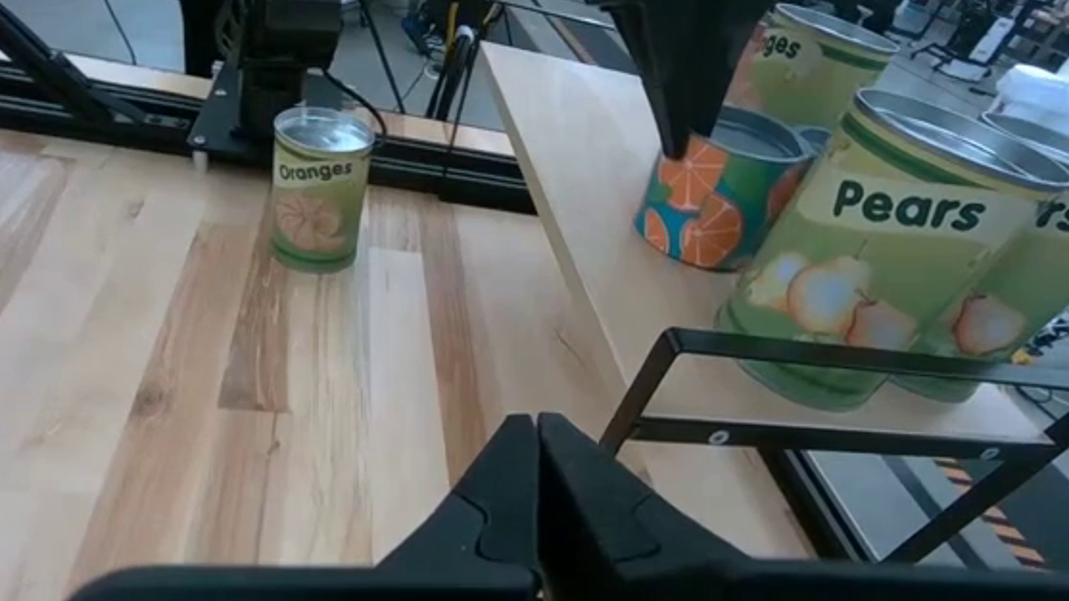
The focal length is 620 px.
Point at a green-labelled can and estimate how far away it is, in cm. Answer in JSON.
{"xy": [924, 192], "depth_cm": 18.4}
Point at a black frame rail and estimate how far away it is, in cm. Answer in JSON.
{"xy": [782, 442], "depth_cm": 22.7}
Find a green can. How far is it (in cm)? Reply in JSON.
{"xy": [1021, 294], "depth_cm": 22.5}
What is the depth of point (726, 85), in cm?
25.4
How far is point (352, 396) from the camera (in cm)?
38.2
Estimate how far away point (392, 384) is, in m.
0.399
